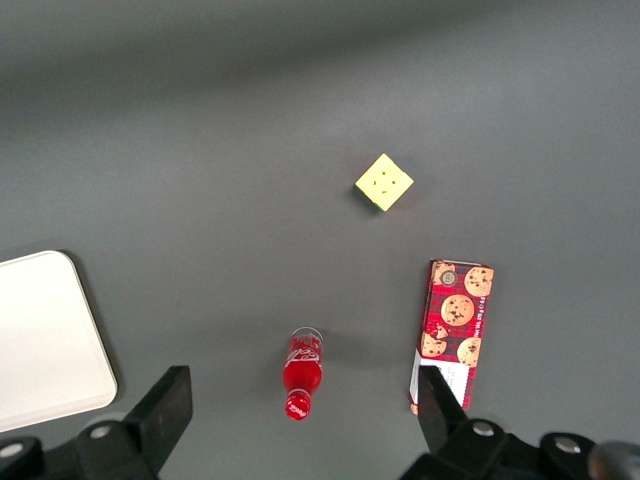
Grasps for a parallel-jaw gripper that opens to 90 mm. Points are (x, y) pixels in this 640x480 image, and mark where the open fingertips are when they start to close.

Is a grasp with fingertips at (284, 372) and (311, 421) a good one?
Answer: Yes

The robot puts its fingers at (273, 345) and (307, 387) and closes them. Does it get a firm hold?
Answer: No

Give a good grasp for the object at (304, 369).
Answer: [[277, 394], [320, 392]]

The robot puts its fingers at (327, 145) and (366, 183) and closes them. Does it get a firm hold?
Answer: No

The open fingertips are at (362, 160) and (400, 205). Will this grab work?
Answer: Yes

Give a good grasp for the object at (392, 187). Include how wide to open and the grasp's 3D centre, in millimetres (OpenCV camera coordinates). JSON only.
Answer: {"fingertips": [[361, 164], [400, 201]], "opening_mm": 77, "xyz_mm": [81, -82, 551]}

